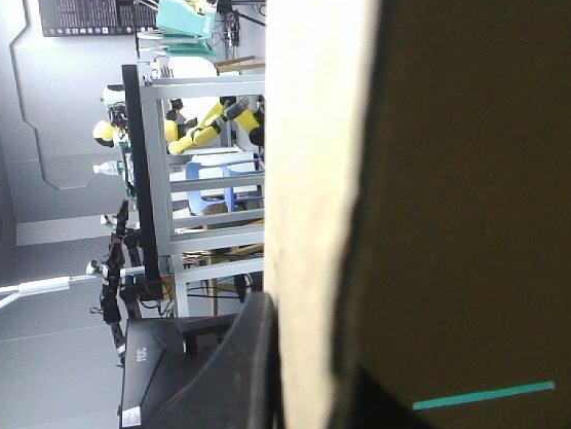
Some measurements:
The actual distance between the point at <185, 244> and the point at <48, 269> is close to 3.92 meters.
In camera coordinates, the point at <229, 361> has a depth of 0.09 meters.
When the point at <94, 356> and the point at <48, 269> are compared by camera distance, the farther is the point at <48, 269>.
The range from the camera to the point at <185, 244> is 1.97 meters.
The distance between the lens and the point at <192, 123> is 3.46 meters.
